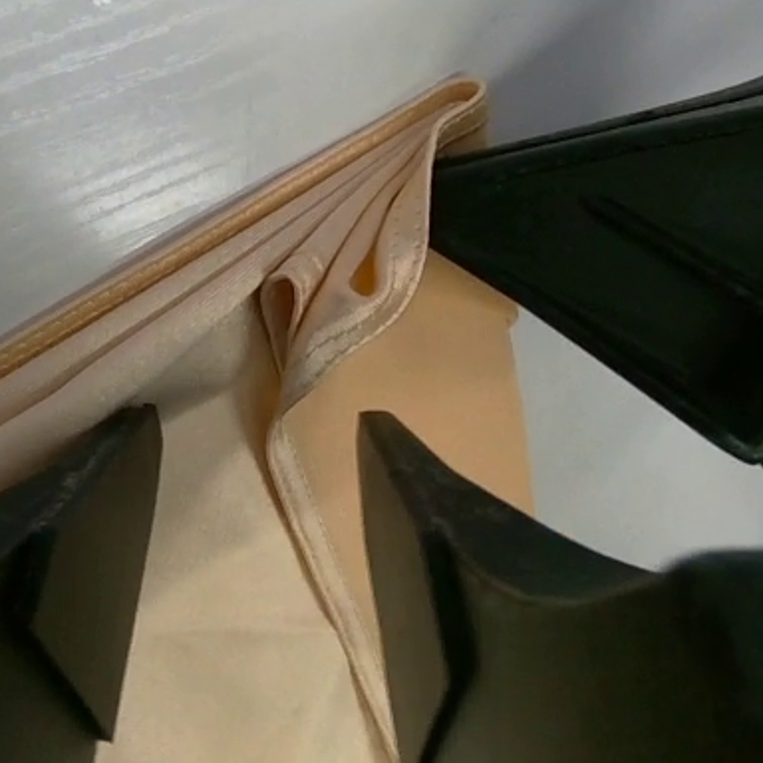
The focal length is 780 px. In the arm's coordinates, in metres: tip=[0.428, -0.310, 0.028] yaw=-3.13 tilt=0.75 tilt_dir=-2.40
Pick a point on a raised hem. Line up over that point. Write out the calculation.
Raised hem: pixel (308, 316)
Where the gripper would land: (216, 393)
Offset right in the image ≈ 0.015 m
Offset up in the image ≈ 0.018 m
Image right, in the arm's axes = (cos(yaw), sin(yaw)) = (cos(-3.13), sin(-3.13)) = (-1.000, -0.012)
Image up, in the arm's axes = (-sin(yaw), cos(yaw)) = (0.012, -1.000)
Move = offset right × image right + offset up × image up = 0.015 × (-1.000, -0.012) + 0.018 × (0.012, -1.000) = (-0.015, -0.018) m
New position = tip + move = (0.428, -0.310) + (-0.015, -0.018) = (0.413, -0.328) m
Length of the move = √((-0.015)² + (-0.018)²) = 0.023 m
Lined up to begin with (within 0.02 m)? 0.023 ≥ 0.02, so no
